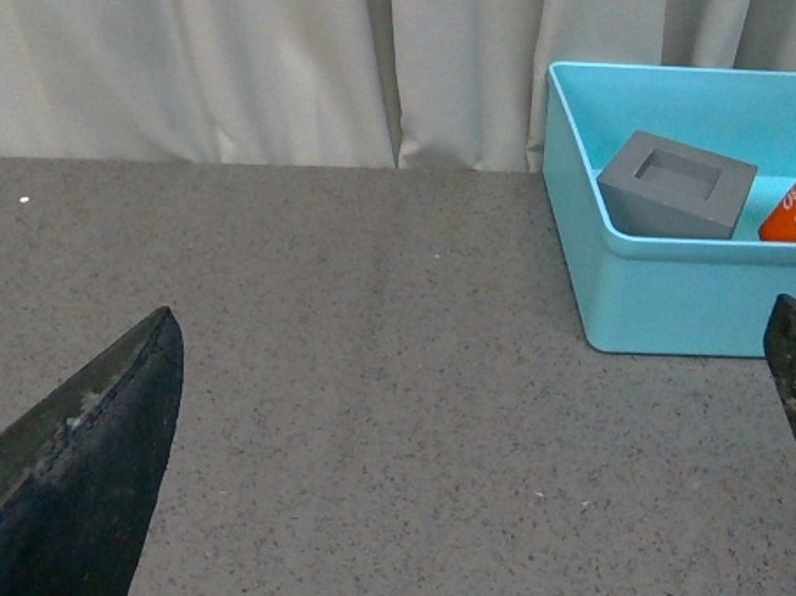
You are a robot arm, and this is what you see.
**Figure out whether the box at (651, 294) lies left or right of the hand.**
right

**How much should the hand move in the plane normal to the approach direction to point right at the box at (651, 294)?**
right by 0.140 m and down by 0.191 m

